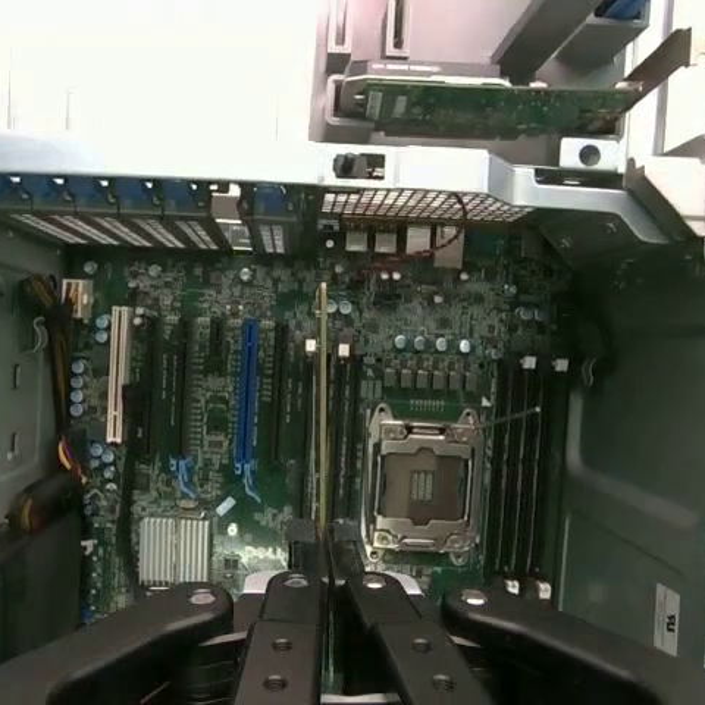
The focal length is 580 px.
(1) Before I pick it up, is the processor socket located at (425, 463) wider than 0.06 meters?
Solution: yes
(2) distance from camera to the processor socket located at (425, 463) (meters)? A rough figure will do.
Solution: 0.37 meters
